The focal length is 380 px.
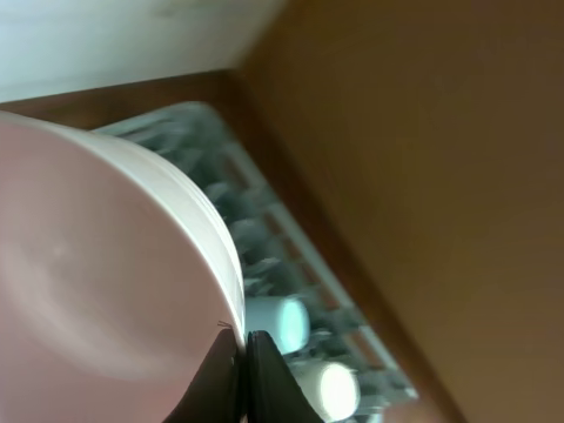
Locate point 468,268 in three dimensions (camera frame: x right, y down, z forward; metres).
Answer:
(0.269, 0.083, 0.584)

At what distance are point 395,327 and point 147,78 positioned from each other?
576mm

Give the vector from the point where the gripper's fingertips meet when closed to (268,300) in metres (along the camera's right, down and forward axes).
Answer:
(-0.006, 0.063, 0.327)

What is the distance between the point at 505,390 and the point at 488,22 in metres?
0.518

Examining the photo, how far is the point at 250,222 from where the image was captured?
50.0 cm

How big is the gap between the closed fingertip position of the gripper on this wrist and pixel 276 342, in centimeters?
31.3

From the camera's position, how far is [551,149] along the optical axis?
485mm

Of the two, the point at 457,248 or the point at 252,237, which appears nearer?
the point at 252,237

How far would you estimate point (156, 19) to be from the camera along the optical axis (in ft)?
1.543

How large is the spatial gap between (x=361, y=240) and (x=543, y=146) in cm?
28.5

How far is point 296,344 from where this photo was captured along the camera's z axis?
1.330 ft

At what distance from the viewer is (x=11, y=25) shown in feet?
1.121

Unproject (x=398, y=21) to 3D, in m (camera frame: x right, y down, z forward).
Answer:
(0.158, -0.259, 0.536)

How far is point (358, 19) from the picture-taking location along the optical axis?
56.3cm

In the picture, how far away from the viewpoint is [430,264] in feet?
2.017

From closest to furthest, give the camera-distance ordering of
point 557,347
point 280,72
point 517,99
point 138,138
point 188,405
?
point 188,405, point 138,138, point 517,99, point 557,347, point 280,72

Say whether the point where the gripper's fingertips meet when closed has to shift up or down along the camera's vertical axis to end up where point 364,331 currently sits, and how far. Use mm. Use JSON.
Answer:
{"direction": "down", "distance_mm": 115}

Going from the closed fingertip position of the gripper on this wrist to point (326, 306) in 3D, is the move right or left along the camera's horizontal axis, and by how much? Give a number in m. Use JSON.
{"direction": "right", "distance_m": 0.066}

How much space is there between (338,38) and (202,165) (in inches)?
11.44

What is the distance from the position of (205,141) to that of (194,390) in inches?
18.30

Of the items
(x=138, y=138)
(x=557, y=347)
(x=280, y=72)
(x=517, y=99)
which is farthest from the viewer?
(x=280, y=72)

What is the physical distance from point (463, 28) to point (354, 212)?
0.300 metres

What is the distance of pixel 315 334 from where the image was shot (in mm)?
499

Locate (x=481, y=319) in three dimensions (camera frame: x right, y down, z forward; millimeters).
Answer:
(293, 160, 596)

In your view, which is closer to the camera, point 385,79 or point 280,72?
point 385,79

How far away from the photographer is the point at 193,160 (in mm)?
501

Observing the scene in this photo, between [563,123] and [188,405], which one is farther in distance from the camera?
[563,123]
